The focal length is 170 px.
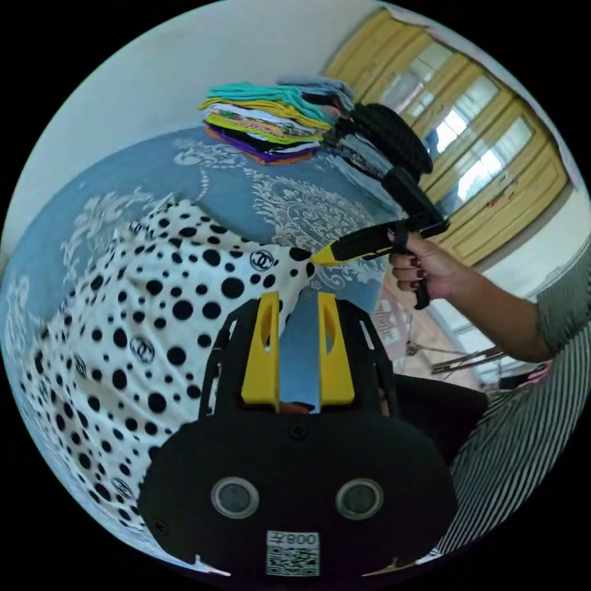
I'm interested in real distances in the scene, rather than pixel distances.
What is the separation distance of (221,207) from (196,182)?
0.447ft

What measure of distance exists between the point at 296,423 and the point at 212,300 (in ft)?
0.800

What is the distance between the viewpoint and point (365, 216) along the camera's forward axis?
1.973ft

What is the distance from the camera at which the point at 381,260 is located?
48.8cm

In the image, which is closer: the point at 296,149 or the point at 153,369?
the point at 153,369

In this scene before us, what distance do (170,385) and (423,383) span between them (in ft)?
1.549

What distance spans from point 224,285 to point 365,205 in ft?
2.241

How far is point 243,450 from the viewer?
0.040 meters

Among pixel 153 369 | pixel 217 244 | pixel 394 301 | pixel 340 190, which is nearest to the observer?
pixel 153 369

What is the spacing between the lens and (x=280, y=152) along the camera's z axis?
18.87 inches

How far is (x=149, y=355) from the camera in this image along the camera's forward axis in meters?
0.183

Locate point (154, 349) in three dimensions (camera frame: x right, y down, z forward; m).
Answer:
(-0.206, 0.071, 0.191)

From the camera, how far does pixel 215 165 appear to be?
41.2 cm

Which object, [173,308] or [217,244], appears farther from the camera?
[217,244]

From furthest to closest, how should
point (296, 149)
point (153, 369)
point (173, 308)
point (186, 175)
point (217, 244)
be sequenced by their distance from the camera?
point (296, 149) > point (186, 175) > point (217, 244) > point (173, 308) > point (153, 369)

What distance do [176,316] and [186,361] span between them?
6.9 cm

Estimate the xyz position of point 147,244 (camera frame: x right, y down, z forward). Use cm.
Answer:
(-27.4, -10.2, 23.3)

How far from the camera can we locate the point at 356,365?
7.4 centimetres

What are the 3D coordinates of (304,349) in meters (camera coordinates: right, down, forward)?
(0.010, 0.081, 0.279)

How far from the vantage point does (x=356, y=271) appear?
0.412 meters

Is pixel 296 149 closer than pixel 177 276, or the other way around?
pixel 177 276

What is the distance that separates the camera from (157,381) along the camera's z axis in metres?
0.175

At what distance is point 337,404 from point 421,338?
2209 millimetres
